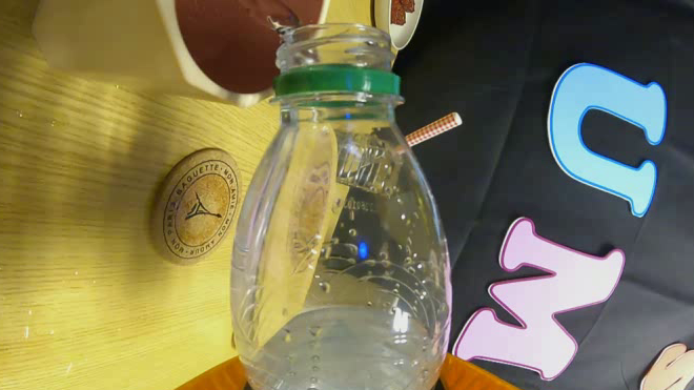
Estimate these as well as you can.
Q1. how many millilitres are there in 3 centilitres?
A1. there are 30 millilitres in 3 centilitres.

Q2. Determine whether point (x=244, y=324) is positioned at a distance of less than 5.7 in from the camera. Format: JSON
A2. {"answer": true}

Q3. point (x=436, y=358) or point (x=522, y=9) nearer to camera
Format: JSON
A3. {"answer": "point (x=436, y=358)"}

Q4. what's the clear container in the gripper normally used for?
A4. holding drinks

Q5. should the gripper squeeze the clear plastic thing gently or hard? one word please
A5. gently

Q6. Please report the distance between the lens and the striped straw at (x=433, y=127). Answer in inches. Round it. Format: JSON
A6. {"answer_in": 13}

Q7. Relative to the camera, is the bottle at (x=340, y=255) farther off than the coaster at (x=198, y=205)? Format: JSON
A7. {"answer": false}

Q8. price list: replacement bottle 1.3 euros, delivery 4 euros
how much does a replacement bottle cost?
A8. a replacement bottle costs 1.3 euros.

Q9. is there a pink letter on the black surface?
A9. yes, there's a pink one

